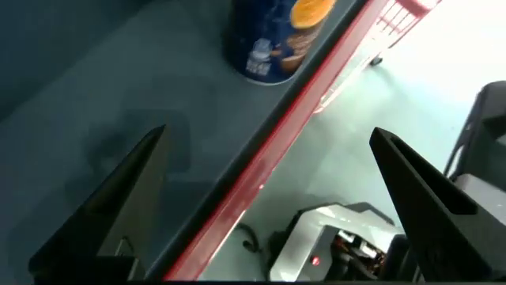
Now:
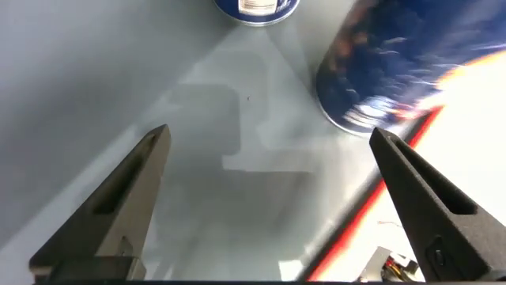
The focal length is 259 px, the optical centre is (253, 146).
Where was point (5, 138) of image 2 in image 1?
out of view
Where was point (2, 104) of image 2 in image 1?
out of view
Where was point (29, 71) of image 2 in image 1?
out of view
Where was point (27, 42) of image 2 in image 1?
out of view
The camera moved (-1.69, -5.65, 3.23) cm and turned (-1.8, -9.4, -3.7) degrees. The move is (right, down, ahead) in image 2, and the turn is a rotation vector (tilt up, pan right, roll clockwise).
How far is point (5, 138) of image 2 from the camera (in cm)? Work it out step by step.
In image 1: out of view, so can't triangulate
Estimated depth: about 17.6 cm
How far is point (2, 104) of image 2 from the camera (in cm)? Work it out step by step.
In image 1: out of view, so can't triangulate
Estimated depth: about 18.3 cm
